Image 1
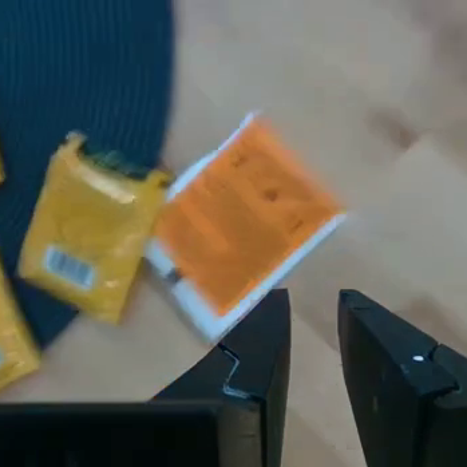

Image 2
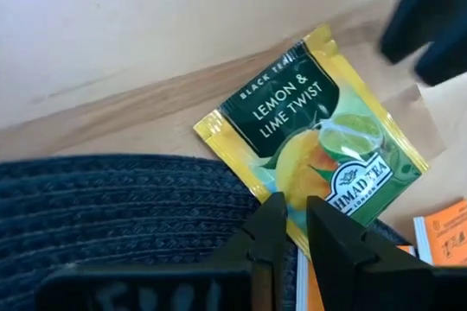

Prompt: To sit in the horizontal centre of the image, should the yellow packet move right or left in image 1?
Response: right

